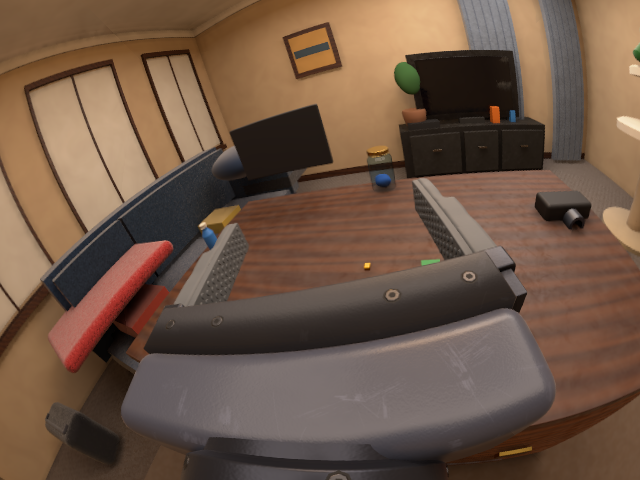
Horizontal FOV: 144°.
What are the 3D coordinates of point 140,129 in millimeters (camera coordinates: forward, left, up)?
(2029, 1872, 1153)

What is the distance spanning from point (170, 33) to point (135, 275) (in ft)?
10.438

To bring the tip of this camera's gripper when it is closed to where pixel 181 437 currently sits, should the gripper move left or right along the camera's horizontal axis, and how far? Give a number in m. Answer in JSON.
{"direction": "left", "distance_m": 0.034}

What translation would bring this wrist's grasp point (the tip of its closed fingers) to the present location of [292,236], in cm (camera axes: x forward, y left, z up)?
(64.7, 8.9, -0.4)

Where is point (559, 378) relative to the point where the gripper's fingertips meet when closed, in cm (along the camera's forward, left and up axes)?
(7.4, -37.2, -23.2)

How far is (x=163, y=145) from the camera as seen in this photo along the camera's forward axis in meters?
2.341

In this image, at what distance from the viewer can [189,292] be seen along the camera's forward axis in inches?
4.22

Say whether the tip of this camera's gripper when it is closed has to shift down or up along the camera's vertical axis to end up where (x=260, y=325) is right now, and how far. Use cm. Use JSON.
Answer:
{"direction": "down", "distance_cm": 3.8}

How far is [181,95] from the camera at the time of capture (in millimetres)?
2491

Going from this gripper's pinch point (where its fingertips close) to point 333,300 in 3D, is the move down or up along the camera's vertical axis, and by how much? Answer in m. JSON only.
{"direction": "down", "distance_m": 0.031}

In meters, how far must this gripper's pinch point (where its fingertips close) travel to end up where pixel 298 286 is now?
0.467

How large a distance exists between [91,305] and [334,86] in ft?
10.343

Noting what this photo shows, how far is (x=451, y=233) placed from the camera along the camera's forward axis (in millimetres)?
92

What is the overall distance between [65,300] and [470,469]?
2.251m

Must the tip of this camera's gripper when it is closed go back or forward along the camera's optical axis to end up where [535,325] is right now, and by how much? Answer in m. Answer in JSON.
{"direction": "forward", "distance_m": 0.167}

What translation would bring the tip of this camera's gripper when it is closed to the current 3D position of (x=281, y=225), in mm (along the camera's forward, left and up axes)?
(730, 137, 35)

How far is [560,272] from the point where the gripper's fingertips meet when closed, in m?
0.569

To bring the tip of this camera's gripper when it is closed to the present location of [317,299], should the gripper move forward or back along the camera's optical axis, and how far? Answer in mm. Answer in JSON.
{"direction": "back", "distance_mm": 89}

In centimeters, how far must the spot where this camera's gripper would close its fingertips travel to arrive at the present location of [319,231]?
62.6

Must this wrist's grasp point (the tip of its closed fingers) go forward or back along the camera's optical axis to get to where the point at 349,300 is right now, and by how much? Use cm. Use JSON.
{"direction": "back", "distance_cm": 9.2}
